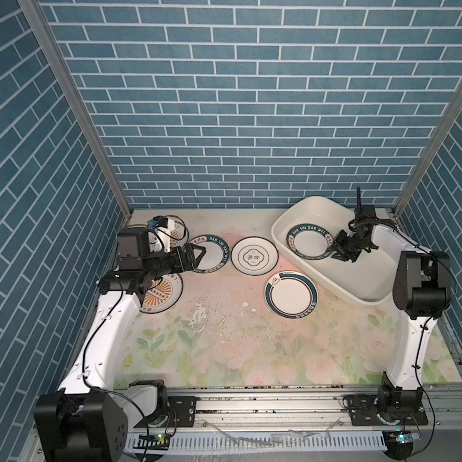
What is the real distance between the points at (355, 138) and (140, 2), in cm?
76.0
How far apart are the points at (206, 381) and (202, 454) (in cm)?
16.3
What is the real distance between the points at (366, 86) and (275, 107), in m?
0.284
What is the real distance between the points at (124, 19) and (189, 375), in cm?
98.4
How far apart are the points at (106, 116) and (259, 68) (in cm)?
52.5
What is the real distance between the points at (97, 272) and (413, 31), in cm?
124.9
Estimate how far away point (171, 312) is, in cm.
92.7
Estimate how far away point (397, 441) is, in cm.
73.1
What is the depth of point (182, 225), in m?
1.160
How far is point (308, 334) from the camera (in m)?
0.895
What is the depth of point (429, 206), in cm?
106.4
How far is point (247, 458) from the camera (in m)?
0.690
